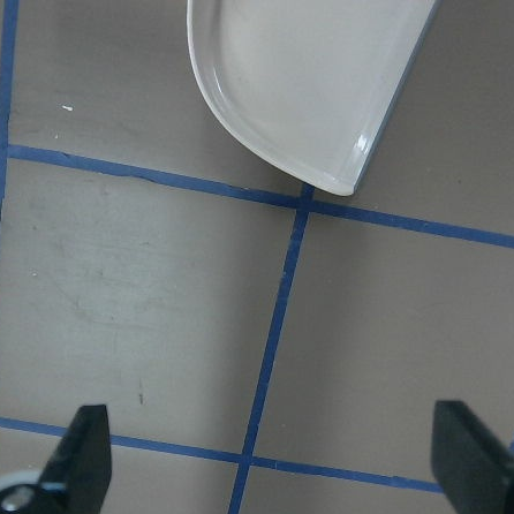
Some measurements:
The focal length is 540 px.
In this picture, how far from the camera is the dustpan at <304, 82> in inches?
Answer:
about 15.7 inches
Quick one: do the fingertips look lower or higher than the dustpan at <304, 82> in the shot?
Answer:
lower
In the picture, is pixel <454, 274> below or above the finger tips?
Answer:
above
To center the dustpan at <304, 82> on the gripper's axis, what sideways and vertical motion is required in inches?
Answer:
1.4 inches right; 5.0 inches up
